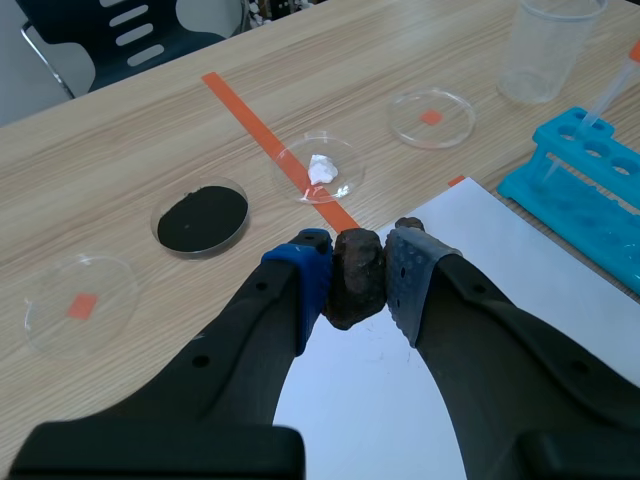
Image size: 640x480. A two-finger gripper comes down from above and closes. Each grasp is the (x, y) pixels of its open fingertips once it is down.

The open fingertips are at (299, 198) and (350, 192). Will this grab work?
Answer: No

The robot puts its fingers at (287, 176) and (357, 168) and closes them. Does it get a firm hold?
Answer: Yes

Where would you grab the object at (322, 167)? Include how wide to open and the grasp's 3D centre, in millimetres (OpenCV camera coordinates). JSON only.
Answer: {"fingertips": [[298, 175], [347, 171]], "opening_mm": 47, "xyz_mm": [0, -71, 379]}

